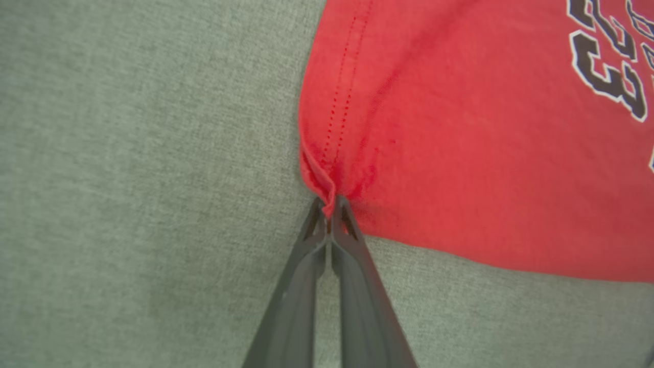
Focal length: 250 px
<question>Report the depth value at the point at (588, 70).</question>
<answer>Around 132 millimeters</answer>
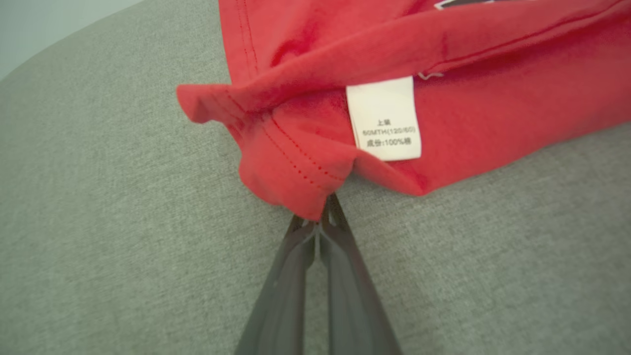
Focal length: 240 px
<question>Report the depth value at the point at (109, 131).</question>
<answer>Around 139 millimeters</answer>
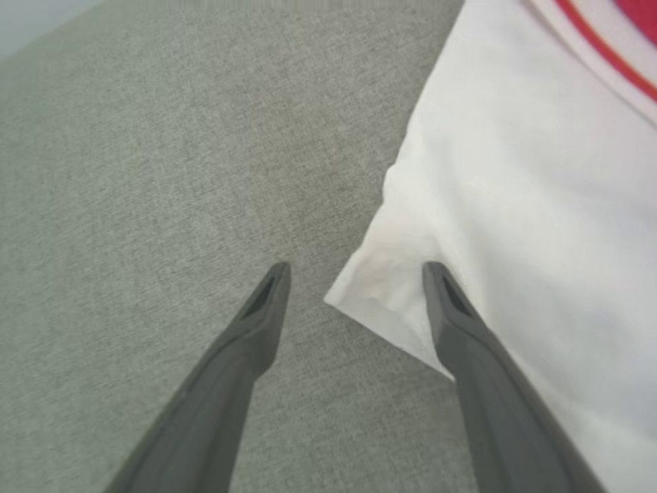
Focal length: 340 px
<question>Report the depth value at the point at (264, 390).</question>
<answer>Around 107 millimeters</answer>
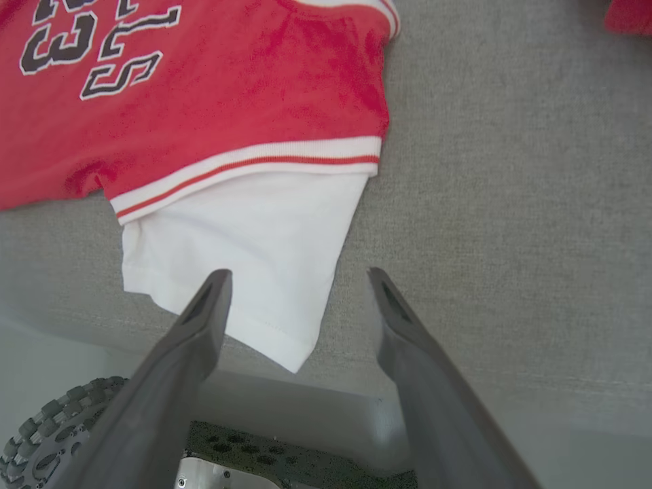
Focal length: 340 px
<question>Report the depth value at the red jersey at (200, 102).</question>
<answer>Around 184 millimeters</answer>
